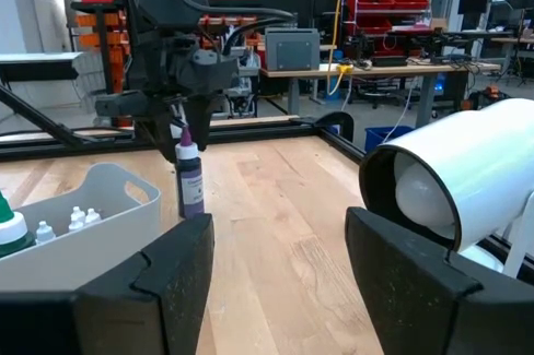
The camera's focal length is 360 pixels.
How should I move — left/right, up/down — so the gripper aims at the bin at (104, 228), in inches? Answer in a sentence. In its own frame, the gripper should go toward the bin at (104, 228) by 5.0 inches left and 3.9 inches down.
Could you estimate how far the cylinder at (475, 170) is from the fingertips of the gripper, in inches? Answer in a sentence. From the end effector fingertips to the cylinder at (475, 170) it is 8.6 inches.
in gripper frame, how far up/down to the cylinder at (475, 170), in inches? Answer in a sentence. For the arm to point straight at the cylinder at (475, 170), its up/down shift in the tool frame is 1.7 inches down.
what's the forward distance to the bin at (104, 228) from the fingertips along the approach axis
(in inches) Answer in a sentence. Only counting the approach direction, the bin at (104, 228) is forward of the fingertip plane by 6.0 inches.
